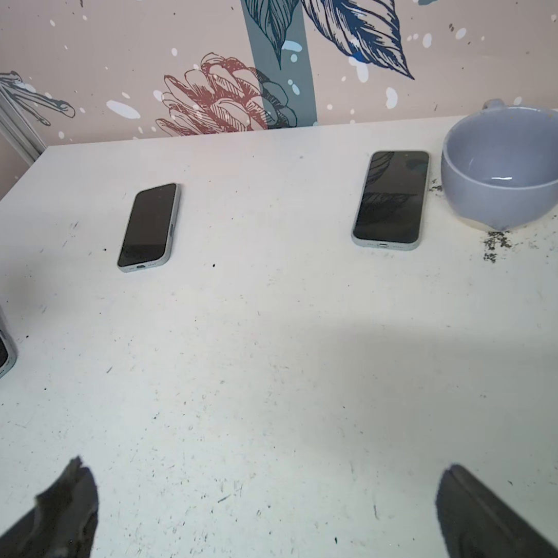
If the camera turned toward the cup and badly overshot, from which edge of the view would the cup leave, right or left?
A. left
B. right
A
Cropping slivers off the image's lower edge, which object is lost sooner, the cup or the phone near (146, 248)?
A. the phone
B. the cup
A
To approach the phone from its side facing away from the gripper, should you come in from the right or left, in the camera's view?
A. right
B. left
B
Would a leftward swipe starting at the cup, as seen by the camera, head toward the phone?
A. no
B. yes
B
